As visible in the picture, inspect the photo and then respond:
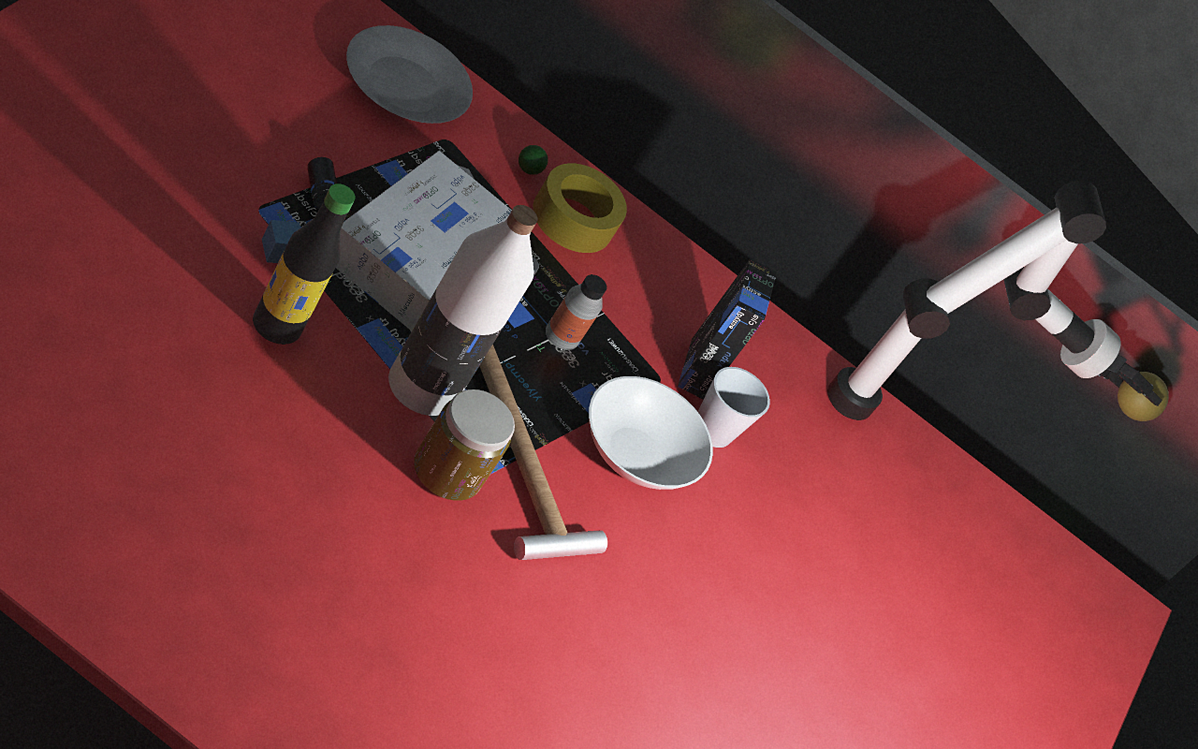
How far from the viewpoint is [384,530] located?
2323 mm

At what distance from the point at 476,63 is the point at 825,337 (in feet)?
2.151

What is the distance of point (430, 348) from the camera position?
2.381 m

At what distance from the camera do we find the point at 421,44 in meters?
2.844

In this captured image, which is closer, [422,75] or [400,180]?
[400,180]

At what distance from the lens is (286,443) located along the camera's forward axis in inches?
92.14

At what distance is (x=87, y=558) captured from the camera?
7.013ft

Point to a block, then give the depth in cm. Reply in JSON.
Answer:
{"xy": [277, 239], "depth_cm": 247.6}

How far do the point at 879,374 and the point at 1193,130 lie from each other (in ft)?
8.123

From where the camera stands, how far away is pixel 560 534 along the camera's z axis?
7.856ft

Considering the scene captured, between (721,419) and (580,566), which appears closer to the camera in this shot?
(580,566)

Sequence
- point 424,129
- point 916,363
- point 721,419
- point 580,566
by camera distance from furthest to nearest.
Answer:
point 916,363 > point 424,129 > point 721,419 > point 580,566

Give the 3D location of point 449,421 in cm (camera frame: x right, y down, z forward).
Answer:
(-16.6, 5.3, 232.0)

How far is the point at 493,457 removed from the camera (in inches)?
91.89

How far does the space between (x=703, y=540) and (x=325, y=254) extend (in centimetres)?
58.0

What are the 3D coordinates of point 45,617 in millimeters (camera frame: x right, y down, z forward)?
(-551, 242, 2075)

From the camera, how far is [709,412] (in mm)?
2590

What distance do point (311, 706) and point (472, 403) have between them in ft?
1.306

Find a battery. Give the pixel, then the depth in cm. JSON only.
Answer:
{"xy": [320, 179], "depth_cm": 257.9}
